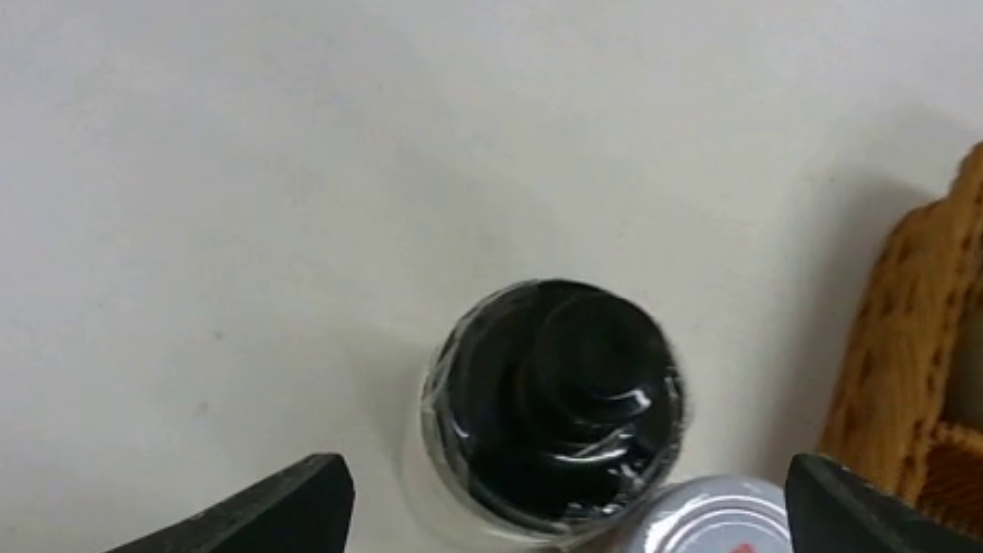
Judging by the image, how wide do you think the black-capped bottle is?
57 mm.
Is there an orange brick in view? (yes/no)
No.
